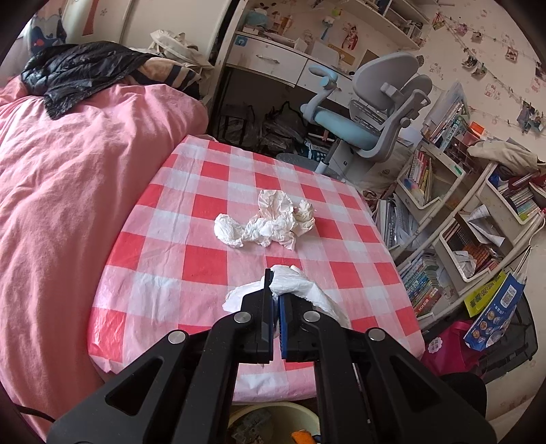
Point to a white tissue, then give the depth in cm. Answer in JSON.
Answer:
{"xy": [300, 290], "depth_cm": 9.8}

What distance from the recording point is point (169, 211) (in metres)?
0.288

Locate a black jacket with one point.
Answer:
(78, 72)

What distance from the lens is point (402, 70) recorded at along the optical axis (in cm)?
52.8

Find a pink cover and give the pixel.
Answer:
(68,177)

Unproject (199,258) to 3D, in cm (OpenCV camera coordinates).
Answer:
(-9.2, 4.7, 25.6)

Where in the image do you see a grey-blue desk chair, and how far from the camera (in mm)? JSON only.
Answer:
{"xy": [368, 112], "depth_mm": 718}

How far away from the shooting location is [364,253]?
39.2 cm

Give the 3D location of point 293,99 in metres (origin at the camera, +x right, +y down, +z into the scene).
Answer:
(0.178, -0.994, 1.502)

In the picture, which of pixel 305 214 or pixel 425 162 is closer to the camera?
pixel 305 214

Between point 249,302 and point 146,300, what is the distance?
0.545ft

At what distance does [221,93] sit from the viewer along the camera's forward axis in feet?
3.585

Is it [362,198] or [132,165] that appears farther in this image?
[362,198]

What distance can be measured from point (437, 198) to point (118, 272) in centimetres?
106.4

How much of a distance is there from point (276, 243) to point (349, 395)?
0.291 metres

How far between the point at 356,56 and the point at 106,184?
6.235ft

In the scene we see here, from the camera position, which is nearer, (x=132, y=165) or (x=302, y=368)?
(x=302, y=368)

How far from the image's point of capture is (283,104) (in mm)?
1483

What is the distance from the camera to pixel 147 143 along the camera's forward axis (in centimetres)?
33.6

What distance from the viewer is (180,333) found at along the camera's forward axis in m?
0.062

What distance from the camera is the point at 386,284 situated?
0.346 metres

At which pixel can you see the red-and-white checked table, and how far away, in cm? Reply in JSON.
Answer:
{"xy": [211, 191], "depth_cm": 35.7}
